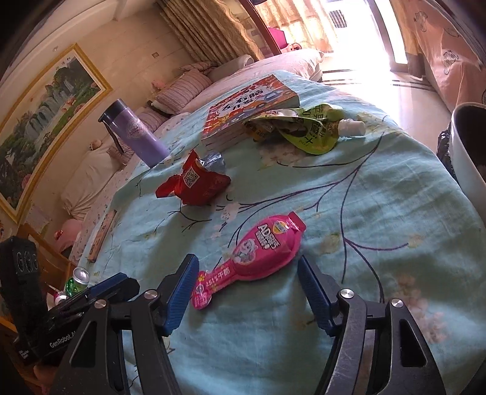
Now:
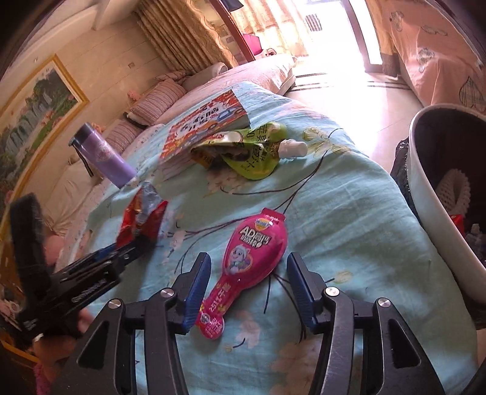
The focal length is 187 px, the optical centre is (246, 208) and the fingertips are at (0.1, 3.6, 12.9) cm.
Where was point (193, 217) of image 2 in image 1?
[248, 189]
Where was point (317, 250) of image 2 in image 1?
[390, 215]
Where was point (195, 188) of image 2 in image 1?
[246, 162]
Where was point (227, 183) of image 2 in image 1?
[284, 158]
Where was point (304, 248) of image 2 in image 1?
[375, 213]
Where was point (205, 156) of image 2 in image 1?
[259, 131]
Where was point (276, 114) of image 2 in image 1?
[324, 98]
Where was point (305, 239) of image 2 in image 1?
[376, 205]
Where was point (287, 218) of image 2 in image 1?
[354, 189]
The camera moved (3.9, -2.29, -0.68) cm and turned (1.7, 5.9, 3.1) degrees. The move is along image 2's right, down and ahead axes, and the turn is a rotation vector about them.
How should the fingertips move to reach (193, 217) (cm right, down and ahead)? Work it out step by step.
Match in image 1: (248, 189)
Lens distortion: small
With the camera's turn undone = (248, 189) rotated by (-1.7, -5.9, -3.1) degrees = (228, 195)
Disparity in x = 228 - 193 = 35 px
Pixels from centre = 228 - 246 = -18 px
Depth = (focal length · move right - pixels from centre · move ahead) / disparity = (187 · 3.9 - (-18) · (-0.68)) / 35 = (729.3 - 12.24) / 35 = 717.06 / 35 = 20.5 cm
Right of the camera = (x - centre x) · depth / focal length = (193 - 246) · 20.5 / 187 = -5.8 cm
Down from the camera = (y - centre y) · depth / focal length = (217 - 208) · 20.5 / 187 = 1.0 cm
From the fingertips = (right, down, depth) - fingertips = (-5.8, 1.0, 20.5) - (0.1, 3.6, 12.9) = (-5.9, -2.6, 7.6) cm
Between the fingers? no
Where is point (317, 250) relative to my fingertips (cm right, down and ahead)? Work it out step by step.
Match in image 1: (390, 215)
Lens distortion: too large to triangulate
Depth by eye ≈ 11.4 cm
Right of the camera ≈ 4.6 cm
Down from the camera ≈ 2.7 cm
From the fingertips = (right, down, depth) - fingertips = (4.6, 2.7, 11.4) - (0.1, 3.6, 12.9) = (4.5, -0.9, -1.5) cm
Between the fingers? maybe
